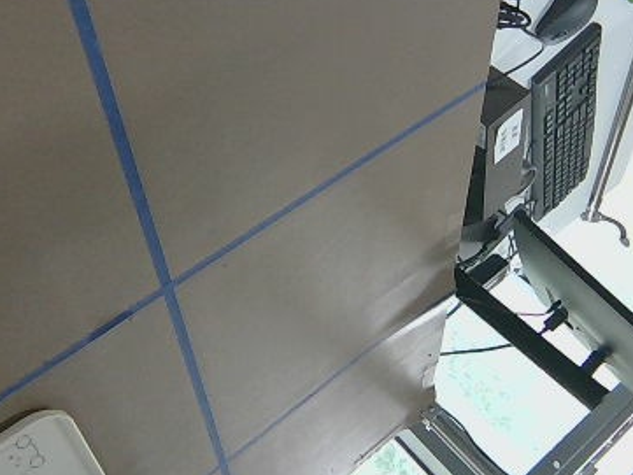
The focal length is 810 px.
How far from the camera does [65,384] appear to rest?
0.70 meters

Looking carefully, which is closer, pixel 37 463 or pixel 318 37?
pixel 318 37

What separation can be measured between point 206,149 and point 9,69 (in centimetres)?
18.5

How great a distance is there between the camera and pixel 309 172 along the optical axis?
0.74 meters

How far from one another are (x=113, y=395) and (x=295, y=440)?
17.28 inches

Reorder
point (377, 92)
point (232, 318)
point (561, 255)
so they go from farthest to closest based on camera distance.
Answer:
1. point (561, 255)
2. point (232, 318)
3. point (377, 92)

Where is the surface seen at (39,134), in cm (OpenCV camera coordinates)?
(-17.2, -6.4, 50.6)

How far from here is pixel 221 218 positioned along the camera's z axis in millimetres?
692

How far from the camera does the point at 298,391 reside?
3.409 feet

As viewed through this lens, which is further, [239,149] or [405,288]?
[405,288]

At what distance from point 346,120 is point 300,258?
170 mm

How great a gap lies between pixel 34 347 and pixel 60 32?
27.5 cm

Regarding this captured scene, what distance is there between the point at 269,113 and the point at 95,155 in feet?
0.50

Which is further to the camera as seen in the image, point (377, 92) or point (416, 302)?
point (416, 302)

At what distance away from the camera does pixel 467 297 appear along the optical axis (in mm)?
1315

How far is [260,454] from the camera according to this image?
1.09 meters

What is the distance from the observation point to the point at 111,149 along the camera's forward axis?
55.6 centimetres

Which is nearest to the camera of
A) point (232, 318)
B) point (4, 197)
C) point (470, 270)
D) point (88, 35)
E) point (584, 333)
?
point (88, 35)

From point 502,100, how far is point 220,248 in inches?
19.45

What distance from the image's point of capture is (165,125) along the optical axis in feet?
1.89

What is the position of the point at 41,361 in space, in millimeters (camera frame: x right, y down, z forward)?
(-217, 97, 656)

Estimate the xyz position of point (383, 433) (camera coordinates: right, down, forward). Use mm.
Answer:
(113, 330, 1400)

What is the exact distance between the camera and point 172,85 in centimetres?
55.3
